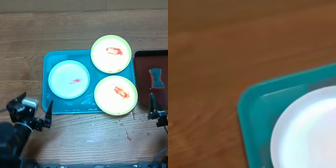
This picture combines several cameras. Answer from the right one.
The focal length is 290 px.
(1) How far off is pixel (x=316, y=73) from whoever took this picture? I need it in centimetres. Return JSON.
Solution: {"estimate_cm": 43.4}
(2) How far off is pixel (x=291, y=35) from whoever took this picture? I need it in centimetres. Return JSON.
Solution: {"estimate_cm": 54.3}
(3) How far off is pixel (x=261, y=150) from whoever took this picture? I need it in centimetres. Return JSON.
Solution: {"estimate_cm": 36.0}
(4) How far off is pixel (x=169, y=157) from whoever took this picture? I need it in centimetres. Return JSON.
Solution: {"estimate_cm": 38.6}
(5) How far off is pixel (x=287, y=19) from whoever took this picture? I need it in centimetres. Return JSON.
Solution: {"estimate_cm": 58.9}
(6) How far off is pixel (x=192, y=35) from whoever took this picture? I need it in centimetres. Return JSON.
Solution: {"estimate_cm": 60.0}
